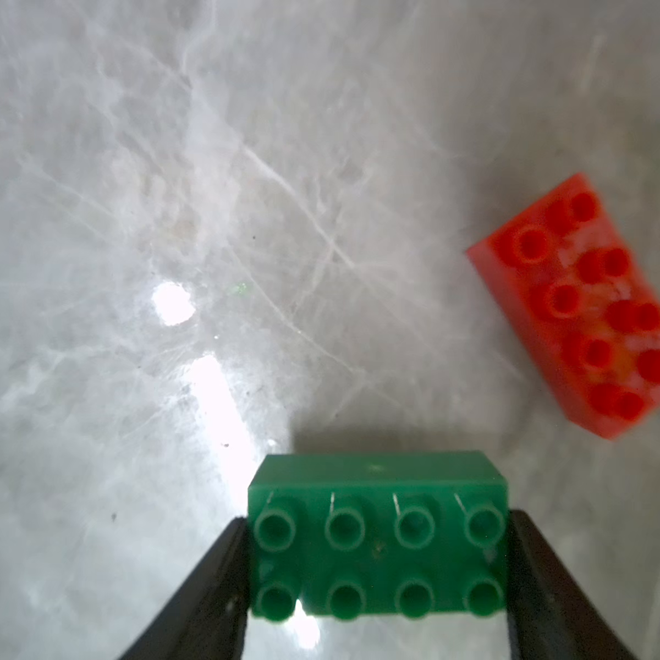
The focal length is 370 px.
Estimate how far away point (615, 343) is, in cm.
10.2
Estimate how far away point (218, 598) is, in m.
0.07
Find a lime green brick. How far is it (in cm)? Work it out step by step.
Position in the image: (377, 532)
Opposite edges: (252, 538), (504, 533)
Span in pixels = sqrt((504 - 252)**2 + (538 - 533)**2) = 252 px
True span ~ 5.7 cm
Depth = focal length * true span / span in pixels = 370 * 5.7 / 252 = 8.4 cm
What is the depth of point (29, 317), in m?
0.12
